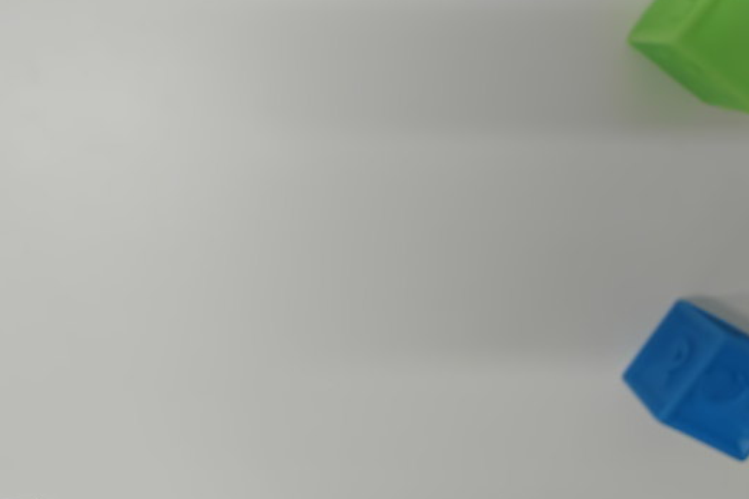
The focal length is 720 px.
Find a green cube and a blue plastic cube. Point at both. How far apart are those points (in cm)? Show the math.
Green cube: at (725, 44), depth ~ 29.9 cm
Blue plastic cube: at (702, 375), depth ~ 35.4 cm
Gap across the image ~ 14.0 cm
Depth gap = 35.4 - 29.9 = 5.5 cm
Distance = sqrt(gap across the image**2 + depth gap**2) = sqrt(14.0**2 + 5.5**2) = 15.0 cm
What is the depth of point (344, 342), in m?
0.400
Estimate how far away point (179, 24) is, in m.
0.339
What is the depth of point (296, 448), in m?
0.424
